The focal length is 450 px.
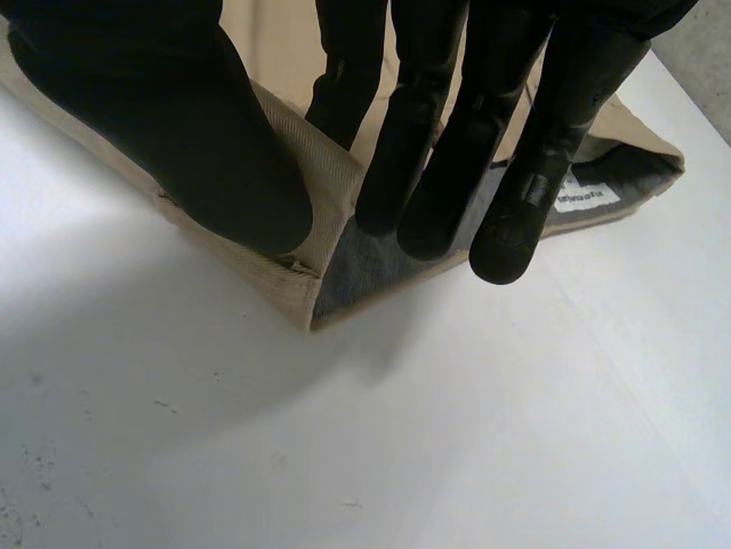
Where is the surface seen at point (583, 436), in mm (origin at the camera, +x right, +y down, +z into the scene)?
(100, 74, 201)

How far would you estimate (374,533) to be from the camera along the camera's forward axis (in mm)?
136

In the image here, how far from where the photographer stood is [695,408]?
0.845 feet

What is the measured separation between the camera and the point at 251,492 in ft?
0.410

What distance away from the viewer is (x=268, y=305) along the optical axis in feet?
0.505

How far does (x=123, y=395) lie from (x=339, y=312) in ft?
0.243

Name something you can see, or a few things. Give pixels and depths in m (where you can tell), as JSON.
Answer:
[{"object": "cloth", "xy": [322, 184]}, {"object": "white label", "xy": [588, 195], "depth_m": 0.299}]

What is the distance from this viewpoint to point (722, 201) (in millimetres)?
462

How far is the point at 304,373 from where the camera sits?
0.149 metres

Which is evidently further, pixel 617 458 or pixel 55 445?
pixel 617 458

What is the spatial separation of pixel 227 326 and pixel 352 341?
0.045m

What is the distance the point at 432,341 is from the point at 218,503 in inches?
3.86

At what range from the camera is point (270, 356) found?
14.6 cm

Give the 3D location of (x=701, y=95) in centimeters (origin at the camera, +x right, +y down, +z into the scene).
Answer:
(45.9, -23.6, 60.1)

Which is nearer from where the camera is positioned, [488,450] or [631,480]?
[488,450]

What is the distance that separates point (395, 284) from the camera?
18.6 cm

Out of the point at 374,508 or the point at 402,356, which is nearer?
the point at 374,508

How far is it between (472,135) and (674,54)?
0.681m
